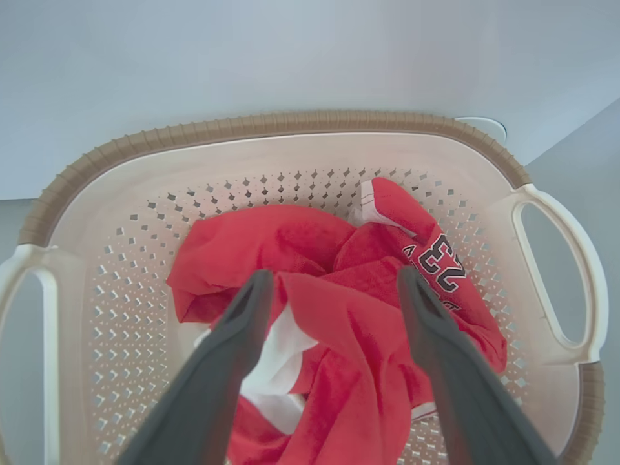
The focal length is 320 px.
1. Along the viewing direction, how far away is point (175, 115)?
About 17.7 cm.
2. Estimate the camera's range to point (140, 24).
About 12.5 cm.
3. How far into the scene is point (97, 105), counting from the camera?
About 16.3 cm.
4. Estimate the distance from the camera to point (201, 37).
About 13.2 cm.
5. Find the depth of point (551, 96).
About 19.2 cm.
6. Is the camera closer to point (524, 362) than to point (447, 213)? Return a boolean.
True
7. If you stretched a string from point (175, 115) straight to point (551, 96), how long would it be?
About 23.7 cm.
